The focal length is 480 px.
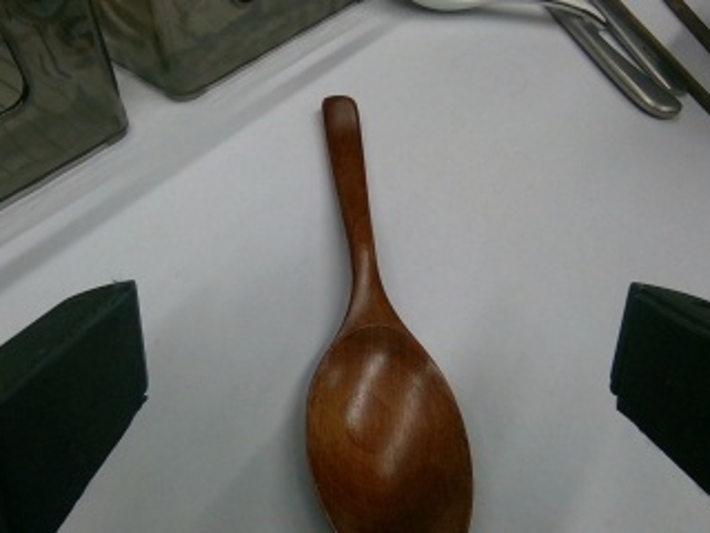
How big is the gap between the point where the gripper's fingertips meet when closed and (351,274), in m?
0.055

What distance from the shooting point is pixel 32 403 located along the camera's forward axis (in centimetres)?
5.7

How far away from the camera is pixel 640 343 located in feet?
0.272

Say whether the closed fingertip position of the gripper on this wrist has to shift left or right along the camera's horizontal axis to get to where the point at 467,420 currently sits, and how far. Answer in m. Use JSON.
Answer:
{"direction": "right", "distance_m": 0.028}

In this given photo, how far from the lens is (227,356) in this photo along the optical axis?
0.477ft

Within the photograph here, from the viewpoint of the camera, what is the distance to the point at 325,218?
182 millimetres

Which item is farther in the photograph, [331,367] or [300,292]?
[300,292]

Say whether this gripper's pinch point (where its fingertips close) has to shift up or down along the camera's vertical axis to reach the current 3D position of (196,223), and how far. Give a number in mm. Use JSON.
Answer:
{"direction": "up", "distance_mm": 23}

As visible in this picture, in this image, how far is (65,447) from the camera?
2.51 inches

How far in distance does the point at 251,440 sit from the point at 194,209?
0.089m

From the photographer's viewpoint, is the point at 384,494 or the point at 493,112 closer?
the point at 384,494

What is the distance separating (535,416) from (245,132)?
15.6cm

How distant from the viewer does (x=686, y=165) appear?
22.1cm

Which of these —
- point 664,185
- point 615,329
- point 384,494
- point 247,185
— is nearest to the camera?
point 384,494

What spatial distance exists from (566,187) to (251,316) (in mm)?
140

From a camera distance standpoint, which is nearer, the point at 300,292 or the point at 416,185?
the point at 300,292

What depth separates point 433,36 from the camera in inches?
10.49

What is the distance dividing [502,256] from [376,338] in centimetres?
6.7

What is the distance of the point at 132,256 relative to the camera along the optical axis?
16.3cm

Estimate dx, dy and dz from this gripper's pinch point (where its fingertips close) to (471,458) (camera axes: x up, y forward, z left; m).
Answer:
(-0.042, 0.010, -0.025)

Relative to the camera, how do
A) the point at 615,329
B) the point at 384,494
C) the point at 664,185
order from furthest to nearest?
the point at 664,185, the point at 615,329, the point at 384,494

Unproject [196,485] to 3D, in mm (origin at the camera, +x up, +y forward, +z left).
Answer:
(-57, 124, 42)

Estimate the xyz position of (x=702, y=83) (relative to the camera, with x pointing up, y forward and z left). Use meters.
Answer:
(0.098, 0.262, -0.185)

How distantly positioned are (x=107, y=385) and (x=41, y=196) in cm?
13.6

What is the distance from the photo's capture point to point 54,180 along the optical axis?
17.9 centimetres

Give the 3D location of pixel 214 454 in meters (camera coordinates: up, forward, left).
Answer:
(-0.051, 0.129, 0.038)

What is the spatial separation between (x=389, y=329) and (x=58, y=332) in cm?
9.3
